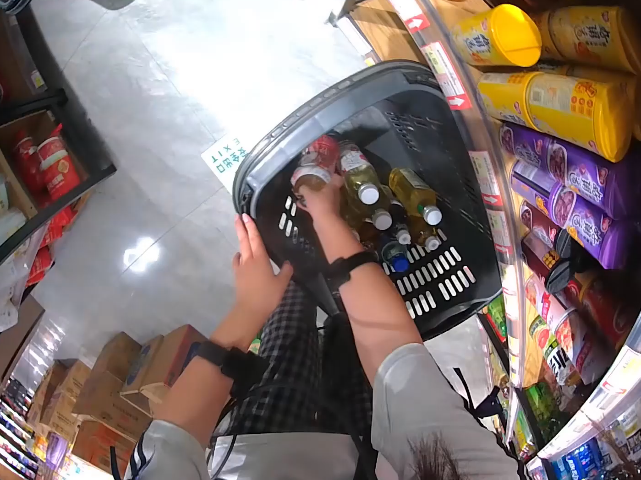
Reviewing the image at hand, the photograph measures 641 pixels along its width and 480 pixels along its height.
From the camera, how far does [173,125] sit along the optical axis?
28.11 inches

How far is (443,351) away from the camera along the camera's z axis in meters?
1.377

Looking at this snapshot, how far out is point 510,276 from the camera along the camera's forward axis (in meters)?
0.449

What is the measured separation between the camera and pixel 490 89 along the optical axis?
24.9cm

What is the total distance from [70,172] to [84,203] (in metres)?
0.204

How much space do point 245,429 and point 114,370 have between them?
1.135 metres

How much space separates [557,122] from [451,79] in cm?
16.3

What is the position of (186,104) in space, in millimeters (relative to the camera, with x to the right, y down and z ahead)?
(-389, -404, 693)

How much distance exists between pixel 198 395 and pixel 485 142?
471 millimetres

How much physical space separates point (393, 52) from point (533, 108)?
0.482 metres

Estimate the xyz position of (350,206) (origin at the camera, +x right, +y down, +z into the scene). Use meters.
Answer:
(0.074, -0.083, 0.686)

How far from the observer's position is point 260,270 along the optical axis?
0.371 meters

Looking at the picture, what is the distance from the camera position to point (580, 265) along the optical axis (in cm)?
29.5

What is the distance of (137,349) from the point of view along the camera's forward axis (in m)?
1.171

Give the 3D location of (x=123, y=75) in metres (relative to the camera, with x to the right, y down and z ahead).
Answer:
(-0.603, -0.522, 0.600)

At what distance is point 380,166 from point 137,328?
1.358 metres

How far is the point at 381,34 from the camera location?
522 mm

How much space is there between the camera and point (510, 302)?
49.2cm
